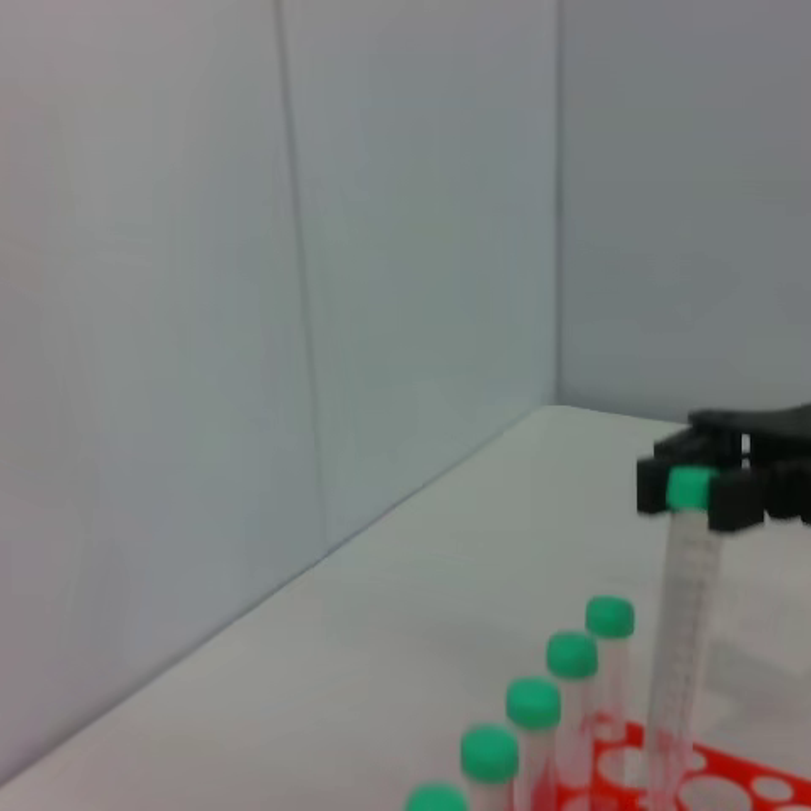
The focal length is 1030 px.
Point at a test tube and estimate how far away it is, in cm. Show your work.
Location: (490, 747)
Edge pixels: (462, 767), (517, 767)
Size in the image = 517 - 462 = 55 px
Physical size: about 2.0 cm
Depth = focal length * physical size / size in the image = 1030 * 2.0 / 55 = 37.5 cm
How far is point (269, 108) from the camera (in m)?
0.60
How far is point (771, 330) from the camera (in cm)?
88.9
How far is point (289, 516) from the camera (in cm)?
68.8
